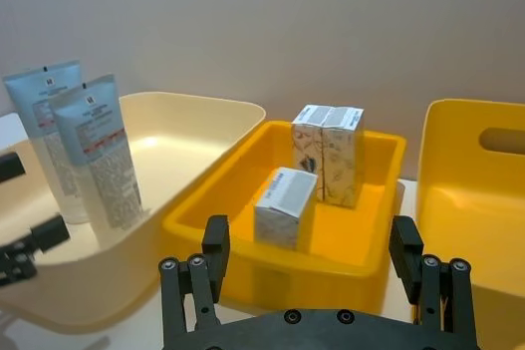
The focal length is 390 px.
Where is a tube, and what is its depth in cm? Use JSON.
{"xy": [29, 89], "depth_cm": 37.7}
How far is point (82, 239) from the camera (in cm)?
41.9
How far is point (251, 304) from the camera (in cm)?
33.7
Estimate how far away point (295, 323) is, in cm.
12.2
